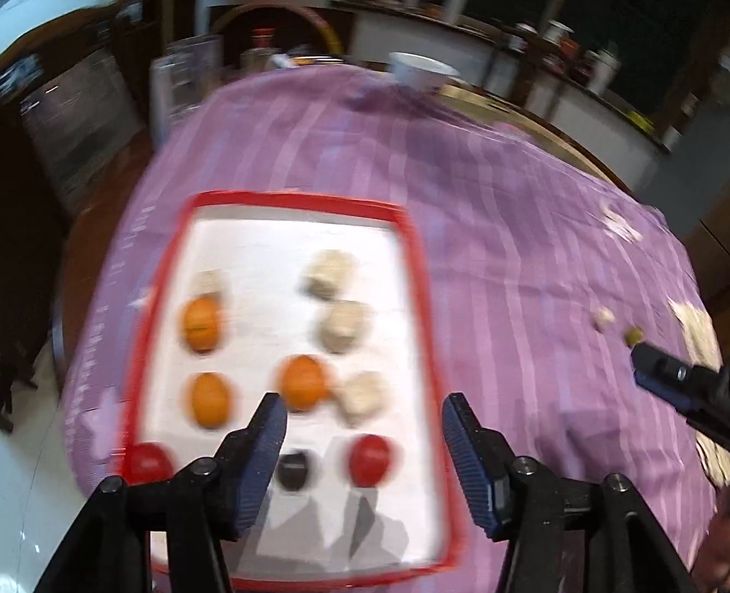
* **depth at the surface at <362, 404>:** 20.0 cm
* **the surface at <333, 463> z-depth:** 19.5 cm
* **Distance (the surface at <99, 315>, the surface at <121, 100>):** 58.0 cm
